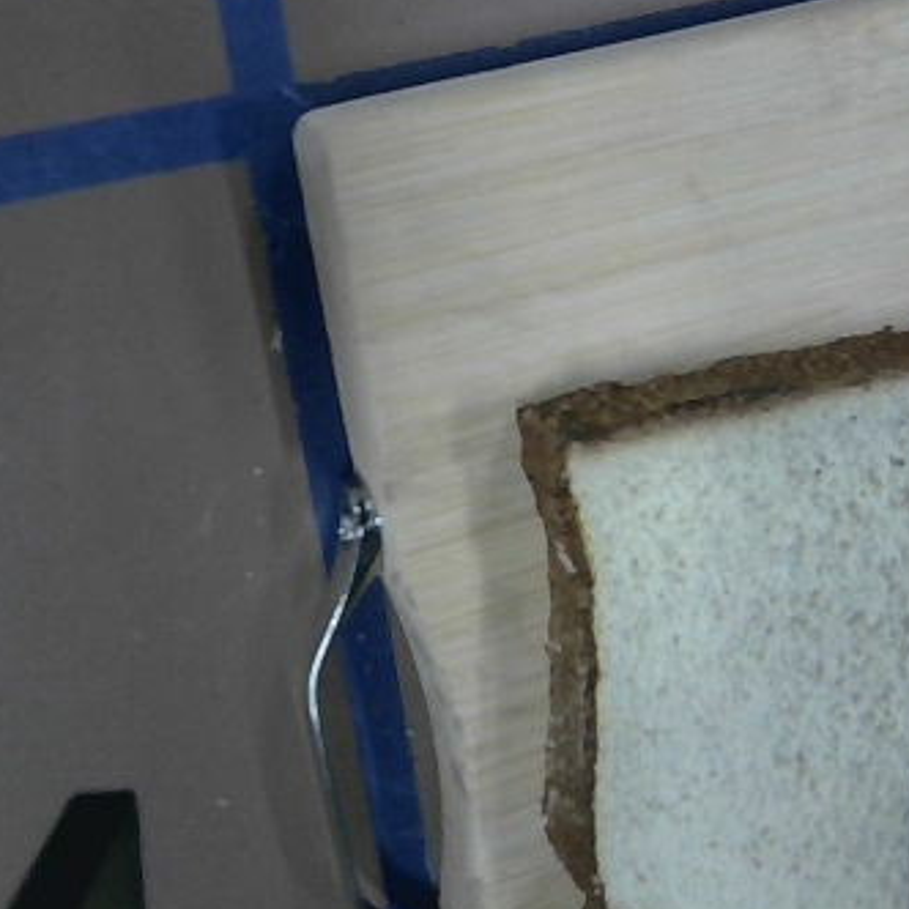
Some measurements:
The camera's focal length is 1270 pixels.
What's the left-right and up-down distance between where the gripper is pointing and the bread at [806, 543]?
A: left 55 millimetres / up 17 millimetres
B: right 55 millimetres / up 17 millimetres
B
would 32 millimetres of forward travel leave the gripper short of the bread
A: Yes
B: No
A
